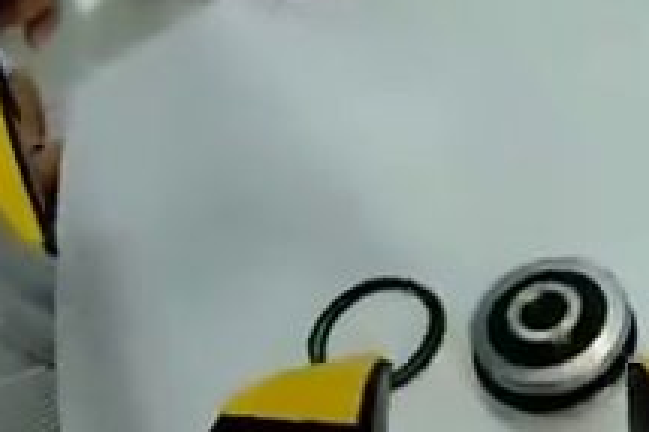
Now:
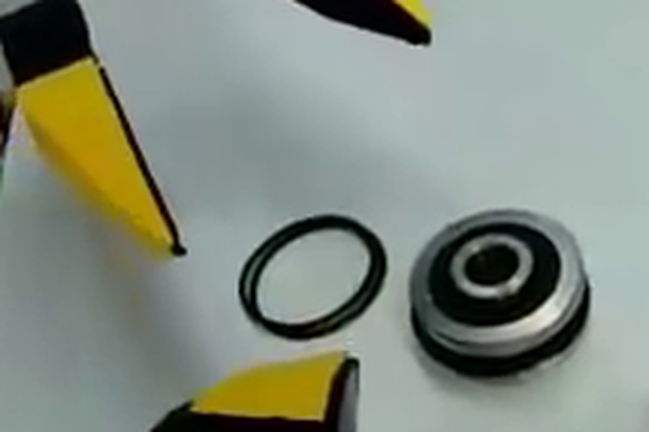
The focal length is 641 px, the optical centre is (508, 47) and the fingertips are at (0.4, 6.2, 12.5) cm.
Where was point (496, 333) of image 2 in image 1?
[551, 373]
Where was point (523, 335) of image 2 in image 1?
[576, 373]
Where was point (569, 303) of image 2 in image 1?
[617, 339]
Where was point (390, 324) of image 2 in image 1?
[454, 371]
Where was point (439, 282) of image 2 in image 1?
[496, 330]
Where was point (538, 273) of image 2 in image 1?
[587, 315]
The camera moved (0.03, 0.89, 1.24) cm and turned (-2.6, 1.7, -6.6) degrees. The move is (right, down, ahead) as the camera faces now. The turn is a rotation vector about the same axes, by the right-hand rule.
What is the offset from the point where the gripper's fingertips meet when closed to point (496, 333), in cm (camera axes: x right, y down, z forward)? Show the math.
In image 1: (551, 373)
Lens distortion: too large to triangulate
Depth ≈ 13.1 cm
Right of the camera ≈ -0.3 cm
Down from the camera ≈ 6.3 cm
Offset = (right, down, depth) - fingertips = (-0.3, 6.3, 13.1) - (0.4, 6.2, 12.5) = (-0.7, 0.1, 0.6) cm
If I closed now, would that point be between the fingertips? maybe
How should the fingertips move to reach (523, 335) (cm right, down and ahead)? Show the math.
In image 1: (576, 373)
Lens distortion: too large to triangulate
Depth ≈ 13.0 cm
Right of the camera ≈ 0.3 cm
Down from the camera ≈ 6.3 cm
Offset = (right, down, depth) - fingertips = (0.3, 6.3, 13.0) - (0.4, 6.2, 12.5) = (-0.1, 0.1, 0.5) cm
If I closed now, would that point be between the fingertips? yes
